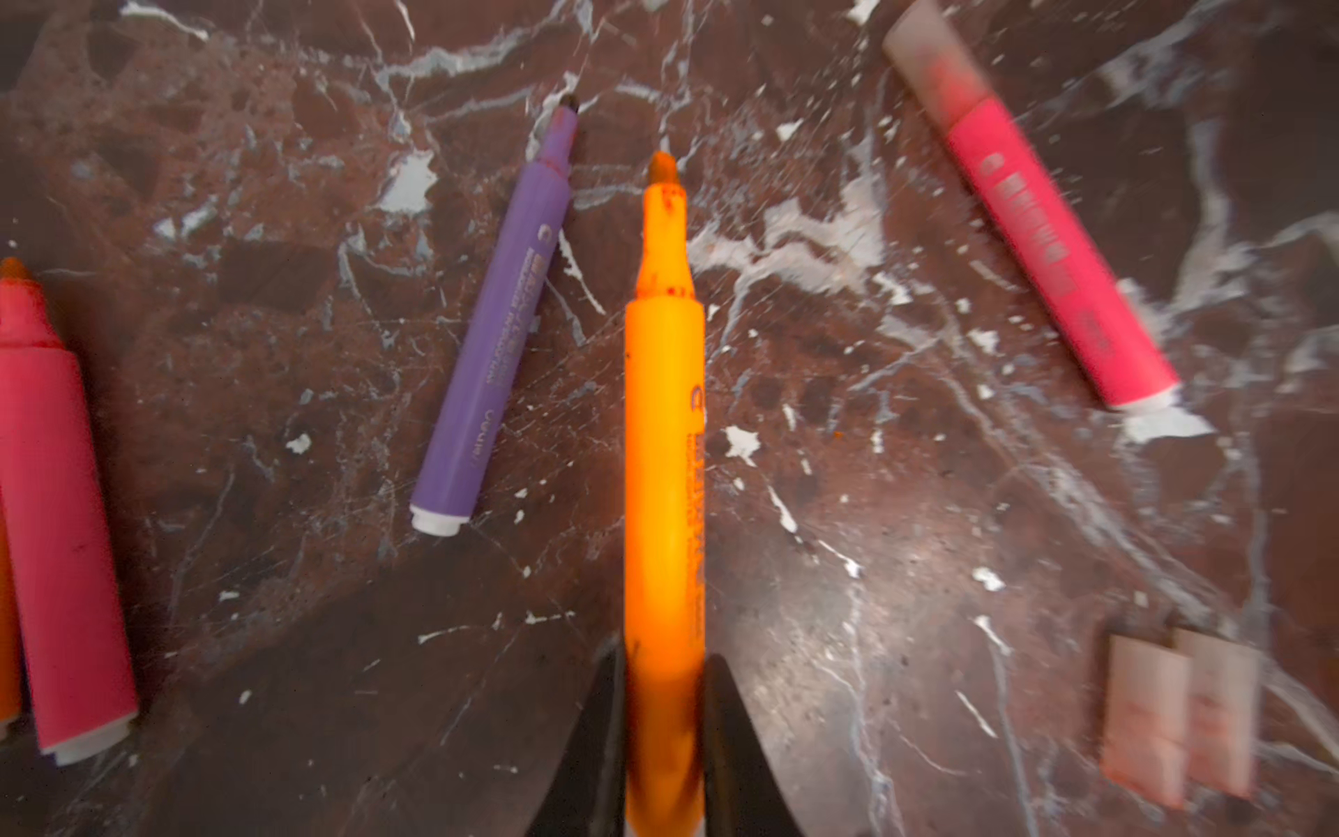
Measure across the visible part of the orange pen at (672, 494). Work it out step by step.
Physical span ~ 1.4 cm
Edge pixels: (626, 494), (704, 495)
Span in the image = sqrt((704 - 626)**2 + (495 - 494)**2) = 78 px
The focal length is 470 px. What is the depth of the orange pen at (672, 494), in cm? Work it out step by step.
Distance from the camera = focal length * physical span / span in the image = 470 * 1.4 / 78 = 8.4 cm
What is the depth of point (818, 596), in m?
0.136
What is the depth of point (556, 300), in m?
0.142
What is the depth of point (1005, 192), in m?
0.141
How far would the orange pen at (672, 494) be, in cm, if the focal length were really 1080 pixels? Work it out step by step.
Distance from the camera = focal length * physical span / span in the image = 1080 * 1.4 / 78 = 19.4 cm
